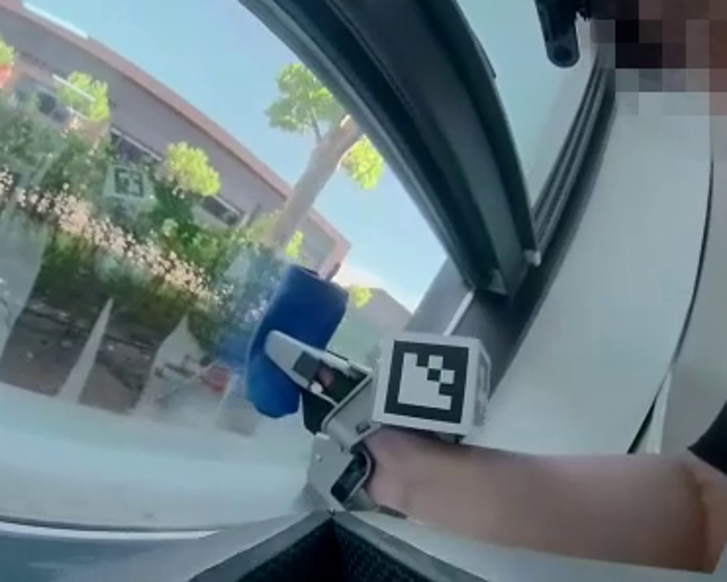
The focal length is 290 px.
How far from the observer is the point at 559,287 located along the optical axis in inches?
20.71

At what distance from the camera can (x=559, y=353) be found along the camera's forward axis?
46.9 cm

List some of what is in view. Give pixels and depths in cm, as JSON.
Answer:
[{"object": "cloth", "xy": [306, 306], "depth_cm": 26.9}]

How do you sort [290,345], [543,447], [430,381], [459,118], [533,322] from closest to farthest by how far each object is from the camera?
[430,381], [290,345], [459,118], [543,447], [533,322]

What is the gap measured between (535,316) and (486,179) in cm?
28.1

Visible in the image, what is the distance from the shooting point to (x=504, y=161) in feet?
1.257

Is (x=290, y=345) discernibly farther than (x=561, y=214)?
No

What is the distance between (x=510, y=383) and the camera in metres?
0.489

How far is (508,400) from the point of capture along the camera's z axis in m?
0.475

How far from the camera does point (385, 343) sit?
201 mm

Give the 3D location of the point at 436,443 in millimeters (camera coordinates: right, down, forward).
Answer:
(53, 104, 187)

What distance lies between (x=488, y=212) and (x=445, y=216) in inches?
2.41

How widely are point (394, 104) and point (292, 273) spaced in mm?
204

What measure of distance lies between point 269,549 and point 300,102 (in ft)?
1.198

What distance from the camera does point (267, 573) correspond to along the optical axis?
0.051 metres

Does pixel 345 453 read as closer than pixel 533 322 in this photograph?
Yes

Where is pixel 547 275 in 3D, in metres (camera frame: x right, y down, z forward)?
(0.344, -0.042, 0.532)

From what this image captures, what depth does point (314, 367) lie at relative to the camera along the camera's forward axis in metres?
0.227
